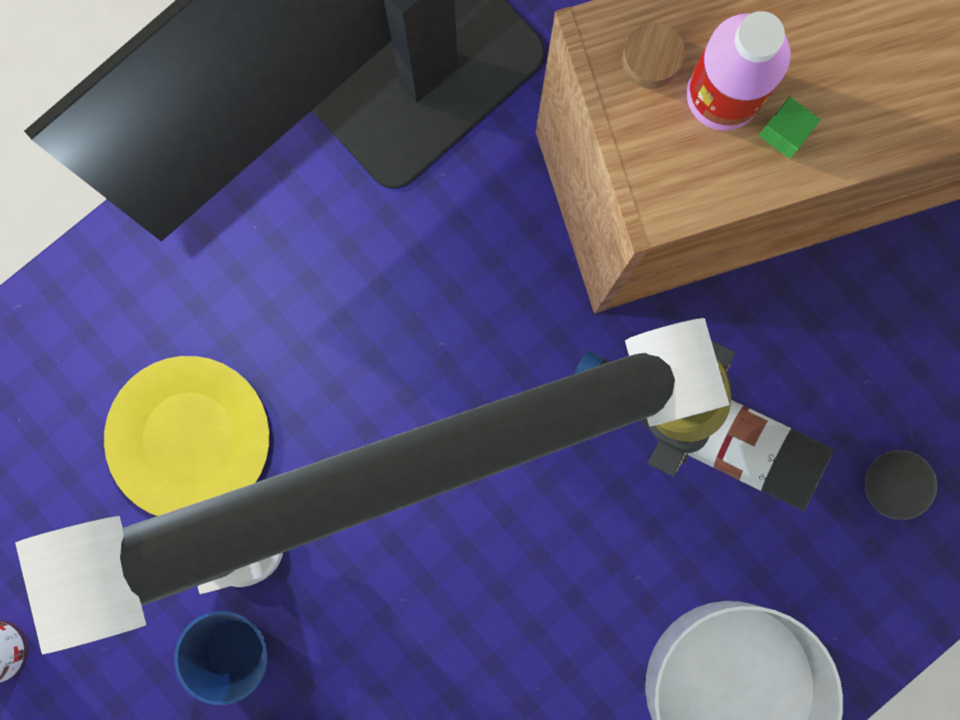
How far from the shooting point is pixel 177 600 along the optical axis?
1390mm

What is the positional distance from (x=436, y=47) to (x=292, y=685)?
2.045ft

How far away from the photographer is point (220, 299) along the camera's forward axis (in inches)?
55.76

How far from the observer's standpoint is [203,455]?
1398 mm

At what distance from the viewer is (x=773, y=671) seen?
4.529ft

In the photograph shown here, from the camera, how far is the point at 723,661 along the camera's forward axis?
1.381 meters

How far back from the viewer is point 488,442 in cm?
90.8

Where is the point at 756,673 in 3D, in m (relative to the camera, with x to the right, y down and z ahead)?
(0.268, 0.303, 1.380)

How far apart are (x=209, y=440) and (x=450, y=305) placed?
0.272 meters

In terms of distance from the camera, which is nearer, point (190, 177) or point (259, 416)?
point (190, 177)

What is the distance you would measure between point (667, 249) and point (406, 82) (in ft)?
1.077

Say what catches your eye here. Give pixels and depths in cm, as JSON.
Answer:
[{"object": "ball", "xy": [900, 484], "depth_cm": 133.6}, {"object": "plate", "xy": [185, 434], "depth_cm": 140.0}]

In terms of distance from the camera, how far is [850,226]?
4.635 feet

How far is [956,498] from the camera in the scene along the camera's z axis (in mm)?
1400

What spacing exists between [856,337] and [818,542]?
0.206 metres

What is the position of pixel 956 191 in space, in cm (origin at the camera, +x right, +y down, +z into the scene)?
(47.3, -16.7, 141.6)

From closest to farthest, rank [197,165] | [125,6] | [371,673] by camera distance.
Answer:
[197,165], [371,673], [125,6]

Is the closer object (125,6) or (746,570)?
(746,570)
